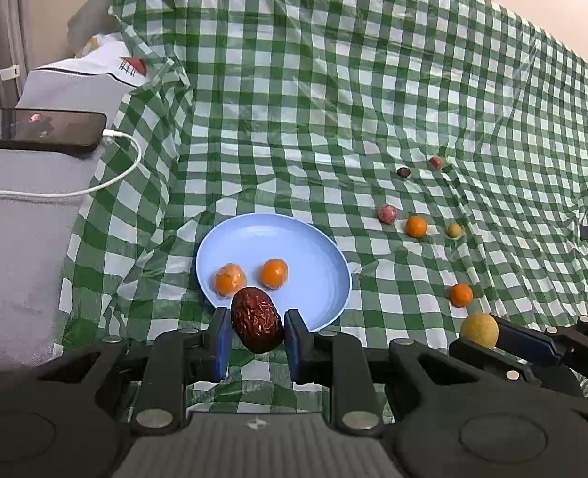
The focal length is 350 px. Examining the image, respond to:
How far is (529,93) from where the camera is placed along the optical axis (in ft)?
2.555

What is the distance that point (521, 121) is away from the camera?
80.4 cm

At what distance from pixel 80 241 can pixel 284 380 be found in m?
0.253

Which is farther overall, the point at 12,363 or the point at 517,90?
the point at 517,90

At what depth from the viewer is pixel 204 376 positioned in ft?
0.308

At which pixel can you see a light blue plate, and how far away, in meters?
(317, 265), 0.485 meters

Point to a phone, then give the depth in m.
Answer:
[38,130], 0.301 m

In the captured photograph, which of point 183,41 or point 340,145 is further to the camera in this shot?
point 340,145

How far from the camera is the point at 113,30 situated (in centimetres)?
55.2

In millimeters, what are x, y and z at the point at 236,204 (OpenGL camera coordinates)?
(-90, 54, -540)

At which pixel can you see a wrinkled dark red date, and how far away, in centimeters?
[256, 319], 13.9 centimeters

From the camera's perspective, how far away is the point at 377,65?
71.4cm

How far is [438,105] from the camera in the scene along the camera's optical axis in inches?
30.38

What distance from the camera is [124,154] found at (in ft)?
1.245

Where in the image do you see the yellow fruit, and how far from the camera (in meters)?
(478, 330), 0.179 meters

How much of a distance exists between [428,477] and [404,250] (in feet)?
1.736

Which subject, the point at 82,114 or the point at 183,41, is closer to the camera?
the point at 82,114

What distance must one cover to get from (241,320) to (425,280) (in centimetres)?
43.9

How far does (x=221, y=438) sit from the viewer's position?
0.055m

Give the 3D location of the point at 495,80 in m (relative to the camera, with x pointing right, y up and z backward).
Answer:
(0.553, 0.414, -0.758)

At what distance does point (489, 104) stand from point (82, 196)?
36.69 inches
